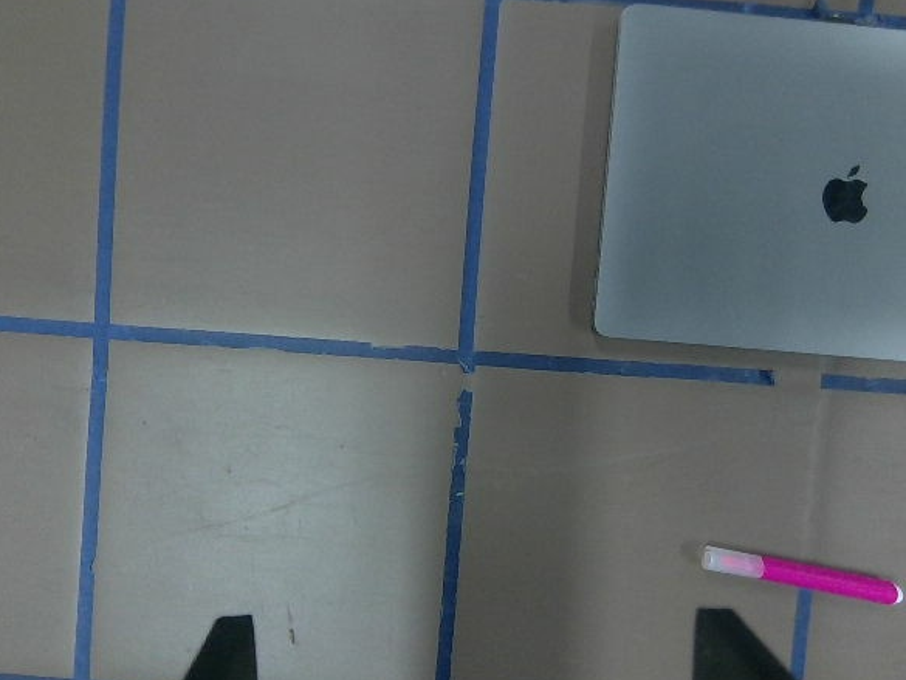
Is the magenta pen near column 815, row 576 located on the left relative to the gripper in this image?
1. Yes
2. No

2.

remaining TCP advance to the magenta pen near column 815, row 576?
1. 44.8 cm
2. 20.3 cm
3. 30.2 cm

3.

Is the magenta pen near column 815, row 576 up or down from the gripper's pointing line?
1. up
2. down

2.

